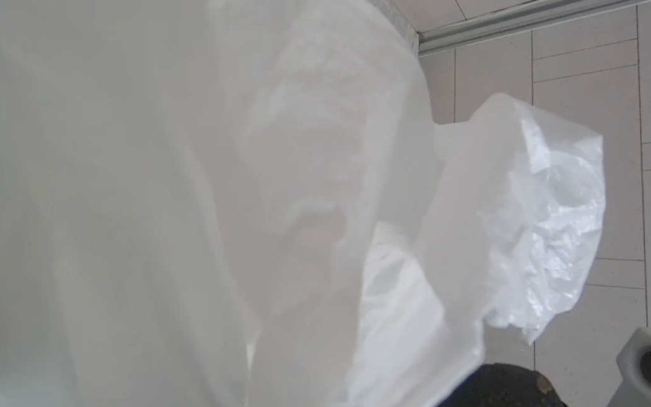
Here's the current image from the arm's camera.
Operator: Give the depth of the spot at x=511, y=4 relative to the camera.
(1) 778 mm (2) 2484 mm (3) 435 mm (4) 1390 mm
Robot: 1
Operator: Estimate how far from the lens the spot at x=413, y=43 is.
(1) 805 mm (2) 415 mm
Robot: 1
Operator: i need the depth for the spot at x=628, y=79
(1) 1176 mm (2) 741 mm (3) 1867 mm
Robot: 2
